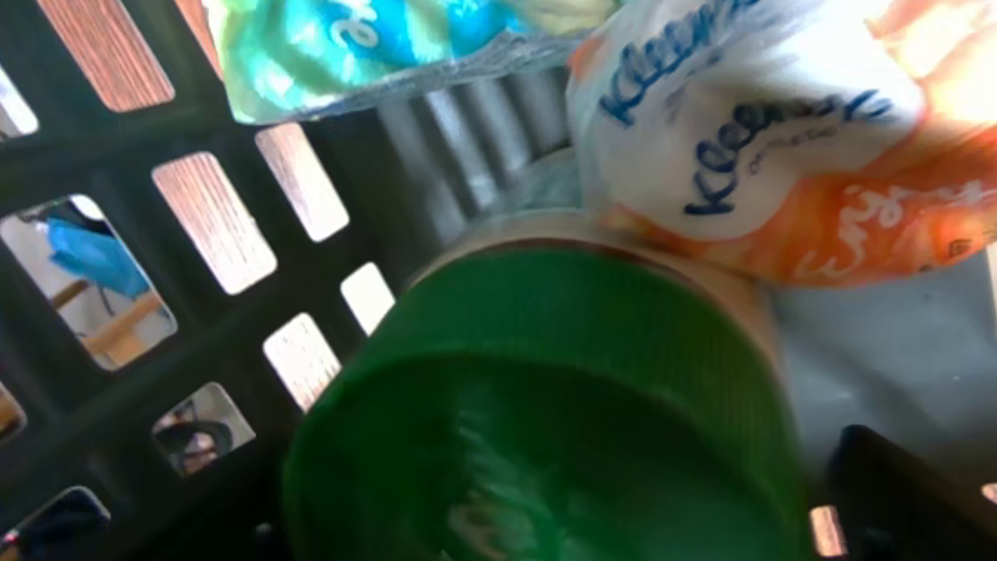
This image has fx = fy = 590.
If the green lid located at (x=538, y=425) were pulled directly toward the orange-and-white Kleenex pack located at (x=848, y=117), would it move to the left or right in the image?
Right.

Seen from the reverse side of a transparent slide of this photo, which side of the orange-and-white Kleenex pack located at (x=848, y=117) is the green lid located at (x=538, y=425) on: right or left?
Right.

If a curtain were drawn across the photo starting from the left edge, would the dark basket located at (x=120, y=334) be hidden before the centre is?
Yes.

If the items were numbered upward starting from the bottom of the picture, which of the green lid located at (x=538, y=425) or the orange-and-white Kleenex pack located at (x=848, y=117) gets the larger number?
The orange-and-white Kleenex pack.

